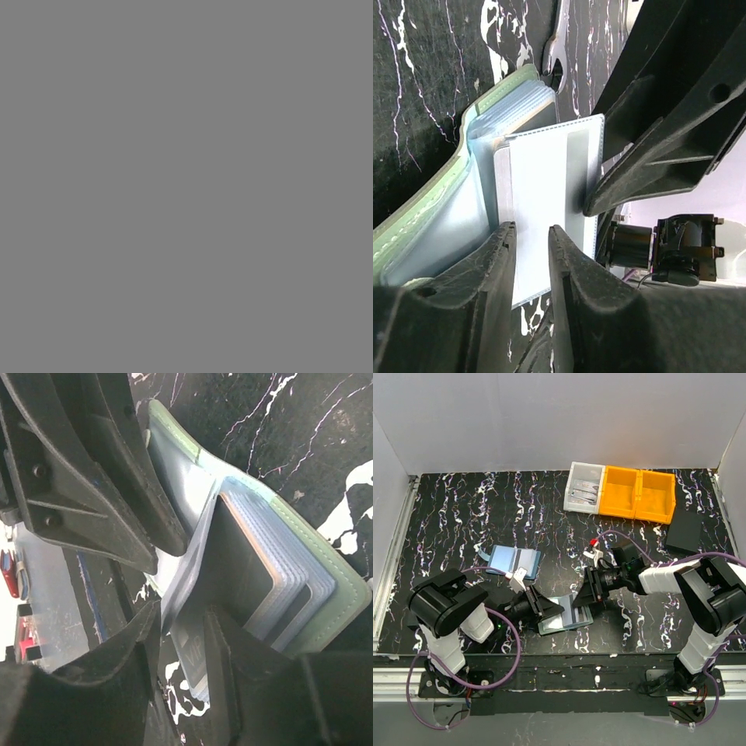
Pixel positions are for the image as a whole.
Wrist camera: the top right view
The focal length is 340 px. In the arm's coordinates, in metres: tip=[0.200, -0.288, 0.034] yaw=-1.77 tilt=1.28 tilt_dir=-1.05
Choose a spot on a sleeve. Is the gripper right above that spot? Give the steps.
Sleeve: at (548, 175)
Spot straight below the gripper: (529, 229)
Error right in the picture ~ 0.003 m
Error up in the picture ~ 0.025 m
Picture right, in the arm's axes = (cos(yaw), sin(yaw)) = (cos(-1.77), sin(-1.77)) = (-0.198, -0.980)
Picture up, in the arm's axes = (-sin(yaw), cos(yaw)) = (0.980, -0.198)
Move = error right * picture right + error up * picture up = 0.003 * (-0.198, -0.980) + 0.025 * (0.980, -0.198) = (0.024, -0.008) m
New position = tip + move = (0.200, -0.288) + (0.024, -0.008) = (0.224, -0.296) m
Distance to move = sqrt(0.024**2 + (-0.008)**2) = 0.025 m
Lined up (within 0.02 m)? 0.025 >= 0.02, so no
